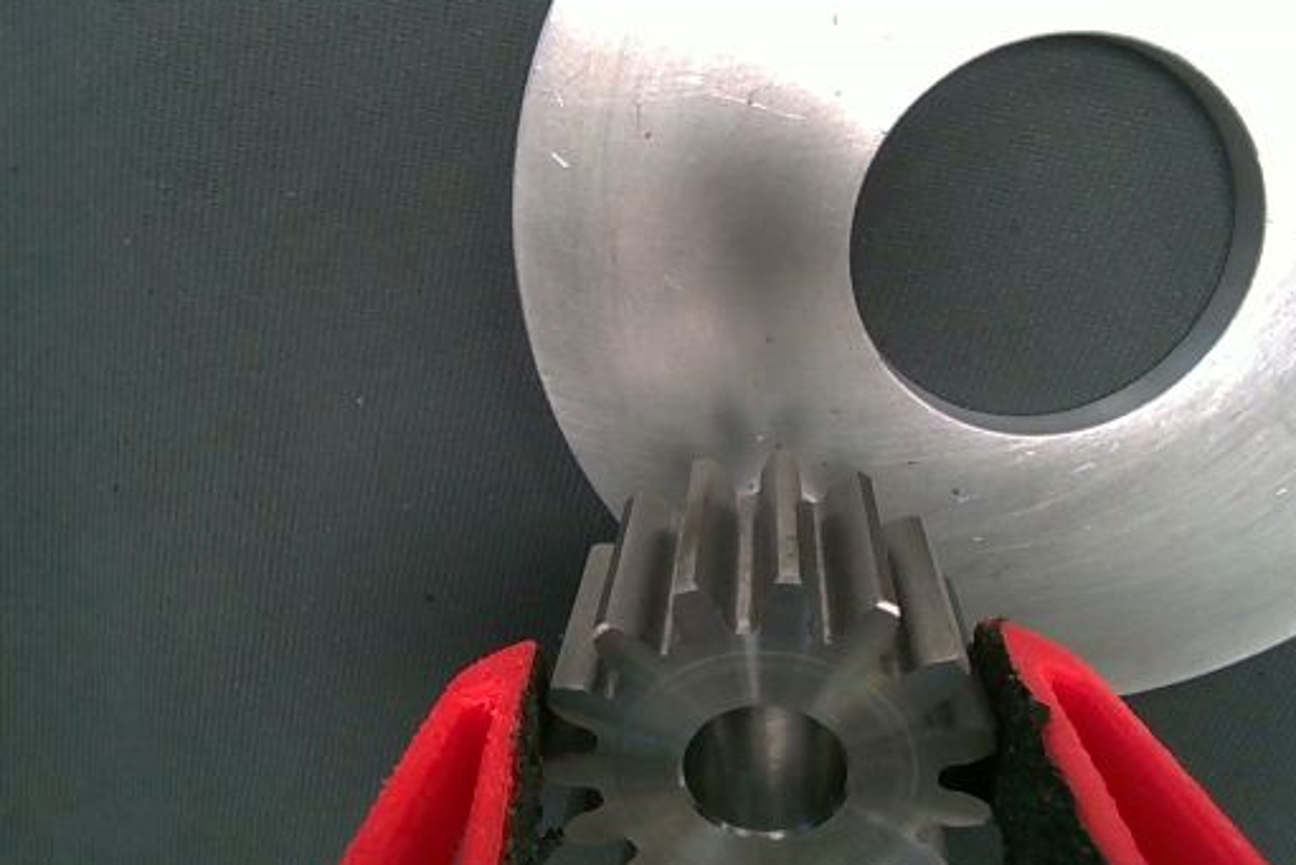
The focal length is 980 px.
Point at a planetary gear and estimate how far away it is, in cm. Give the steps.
Pixel: (764, 757)
Endpoints: (551, 691), (975, 691)
Apparent size = 975 - 551 = 424 px
Physical size ≈ 3.8 cm
Distance = focal length * physical size / apparent size = 980 * 3.8 / 424 = 8.8 cm
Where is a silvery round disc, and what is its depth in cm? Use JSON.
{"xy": [688, 211], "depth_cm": 12.3}
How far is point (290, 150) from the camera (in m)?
0.13
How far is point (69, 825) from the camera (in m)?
0.18
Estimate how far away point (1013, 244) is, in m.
0.13
